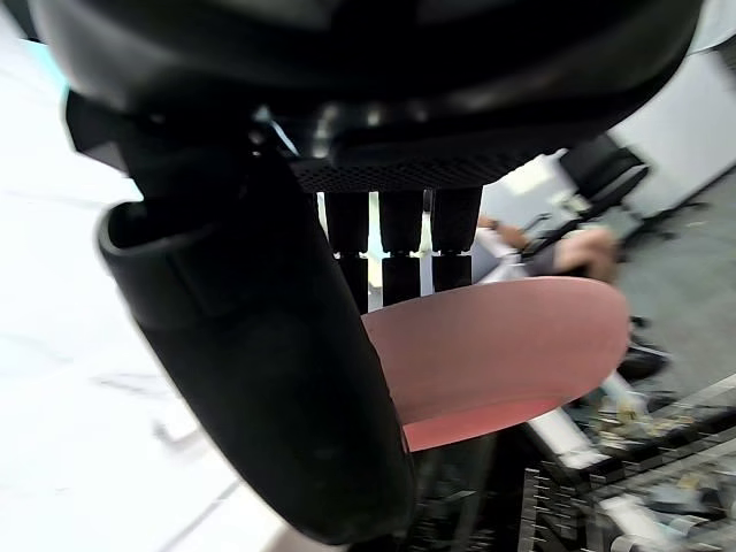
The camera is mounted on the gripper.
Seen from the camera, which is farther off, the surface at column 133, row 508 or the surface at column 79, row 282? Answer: the surface at column 79, row 282
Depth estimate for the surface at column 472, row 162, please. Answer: about 0.080 meters
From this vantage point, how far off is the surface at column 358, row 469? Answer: about 0.063 meters
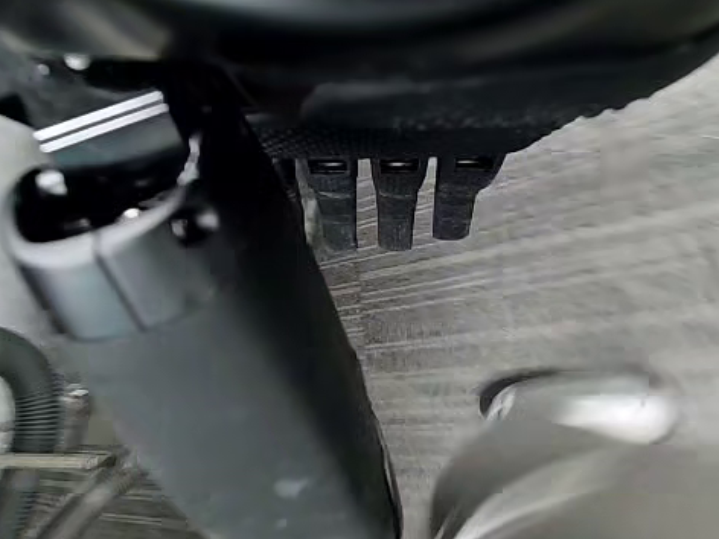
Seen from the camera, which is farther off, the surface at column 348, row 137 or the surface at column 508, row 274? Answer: the surface at column 508, row 274
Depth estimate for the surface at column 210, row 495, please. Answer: about 0.065 meters
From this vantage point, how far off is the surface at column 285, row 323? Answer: about 0.058 meters
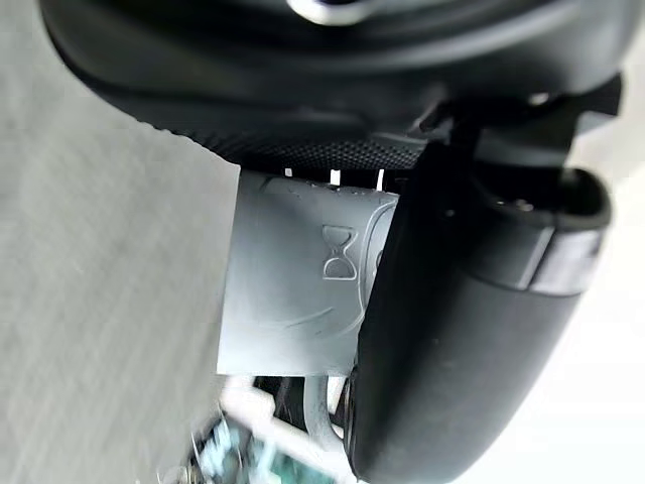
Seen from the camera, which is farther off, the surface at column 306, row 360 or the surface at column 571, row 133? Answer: the surface at column 306, row 360
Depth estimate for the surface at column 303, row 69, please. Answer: about 0.042 meters
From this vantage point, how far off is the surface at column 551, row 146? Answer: about 0.045 meters
